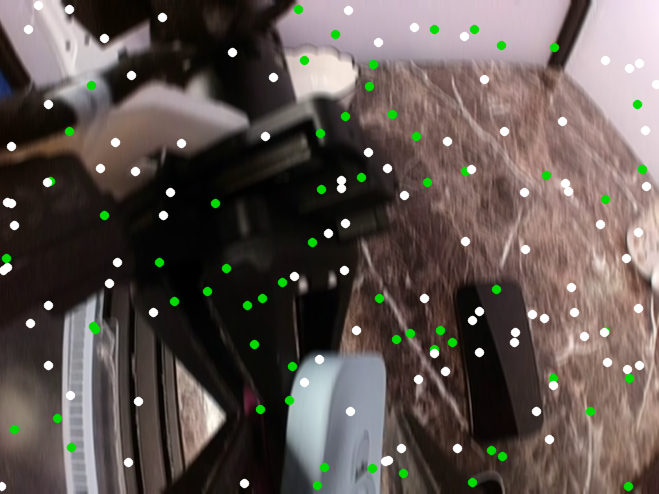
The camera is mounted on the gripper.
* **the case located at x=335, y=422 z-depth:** 9.0 cm
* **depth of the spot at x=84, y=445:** 23.5 cm
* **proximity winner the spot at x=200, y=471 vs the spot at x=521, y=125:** the spot at x=200, y=471
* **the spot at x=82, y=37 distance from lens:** 22.3 cm
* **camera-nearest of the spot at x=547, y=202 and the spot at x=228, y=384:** the spot at x=228, y=384
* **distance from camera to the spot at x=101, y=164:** 6.6 cm
